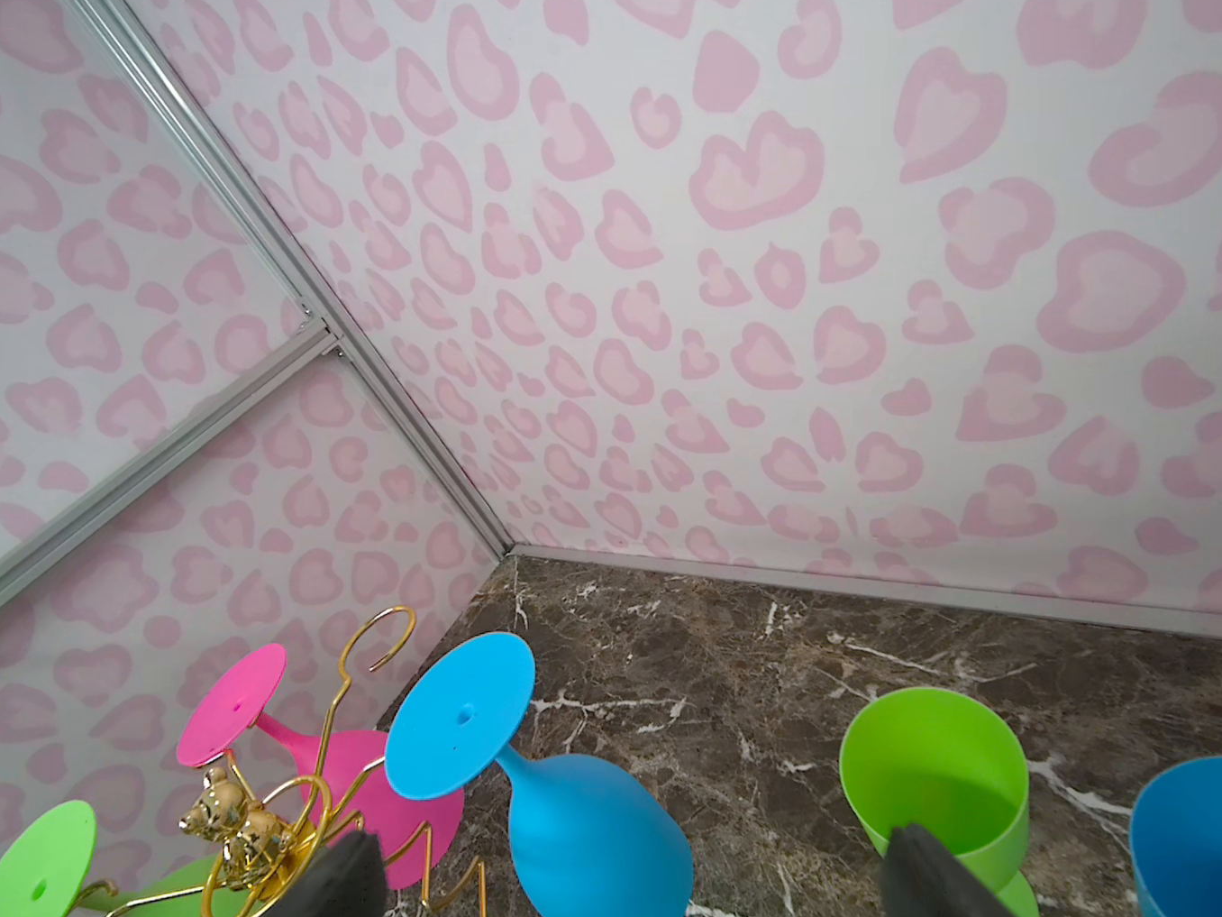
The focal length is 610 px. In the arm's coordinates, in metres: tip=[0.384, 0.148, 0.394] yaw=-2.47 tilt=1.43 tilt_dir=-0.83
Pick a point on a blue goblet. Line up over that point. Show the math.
Blue goblet: at (600, 846)
Spot straight below the gripper: below the image
Error right in the image ≈ -0.094 m
Error up in the image ≈ 0.103 m
Image right, in the arm's axes = (cos(yaw), sin(yaw)) = (cos(-2.47), sin(-2.47)) = (-0.783, -0.622)
Image up, in the arm's axes = (-sin(yaw), cos(yaw)) = (0.622, -0.783)
Move = error right · image right + error up · image up = -0.094 · (-0.783, -0.622) + 0.103 · (0.622, -0.783) = (0.138, -0.022) m
Goal = tip + move = (0.384, 0.148) + (0.138, -0.022) = (0.522, 0.126) m
Distance to move = √(0.138² + (-0.022)²) = 0.140 m
Already lined up (within 0.02 m)? 0.140 ≥ 0.02, so no
